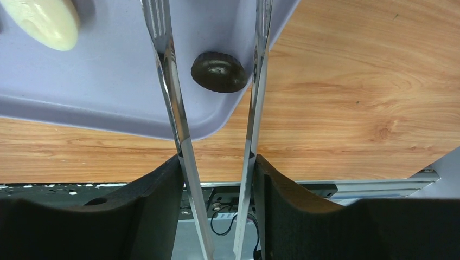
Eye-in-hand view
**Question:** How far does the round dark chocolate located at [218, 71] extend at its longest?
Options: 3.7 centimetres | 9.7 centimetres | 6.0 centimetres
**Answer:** 3.7 centimetres

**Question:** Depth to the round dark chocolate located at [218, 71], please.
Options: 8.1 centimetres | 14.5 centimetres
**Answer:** 14.5 centimetres

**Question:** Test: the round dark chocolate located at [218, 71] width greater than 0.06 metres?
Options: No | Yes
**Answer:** No

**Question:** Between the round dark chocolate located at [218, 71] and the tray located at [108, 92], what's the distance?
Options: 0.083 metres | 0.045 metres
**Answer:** 0.083 metres

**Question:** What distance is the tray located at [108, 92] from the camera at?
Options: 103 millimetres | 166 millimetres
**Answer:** 166 millimetres

